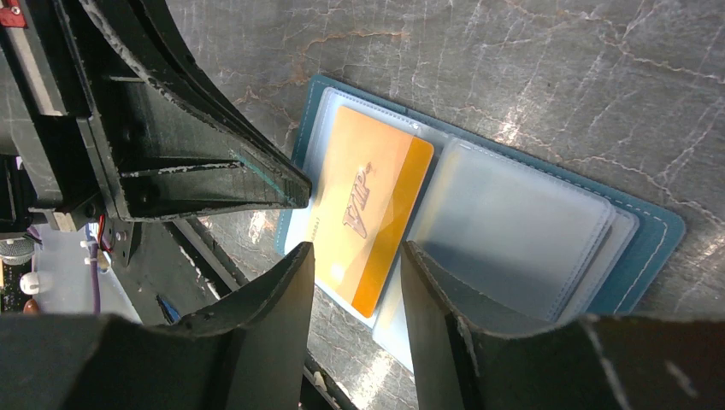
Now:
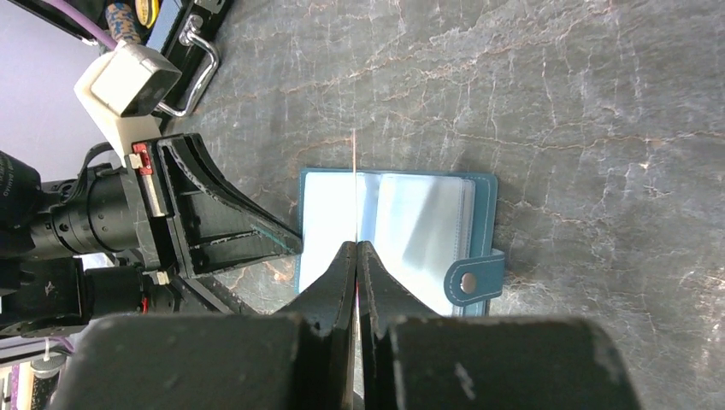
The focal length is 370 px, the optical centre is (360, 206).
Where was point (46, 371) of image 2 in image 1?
[14, 258]
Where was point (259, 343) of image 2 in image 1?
on the gripper
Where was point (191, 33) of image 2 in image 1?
out of view
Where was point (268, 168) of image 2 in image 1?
[260, 62]
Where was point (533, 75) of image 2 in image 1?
out of view
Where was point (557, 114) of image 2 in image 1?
out of view
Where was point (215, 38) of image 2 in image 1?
out of view
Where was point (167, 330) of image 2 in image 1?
on the gripper
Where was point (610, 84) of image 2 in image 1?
out of view
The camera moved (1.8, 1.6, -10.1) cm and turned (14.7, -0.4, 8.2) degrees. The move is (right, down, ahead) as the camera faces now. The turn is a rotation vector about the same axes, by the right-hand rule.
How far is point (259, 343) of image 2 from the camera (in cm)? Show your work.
Match in image 1: it moves with the camera, so can't triangulate
Depth ≈ 3.2 cm
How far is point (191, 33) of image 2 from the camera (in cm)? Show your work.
Match in image 1: out of view, so can't triangulate
Depth ≈ 37.1 cm
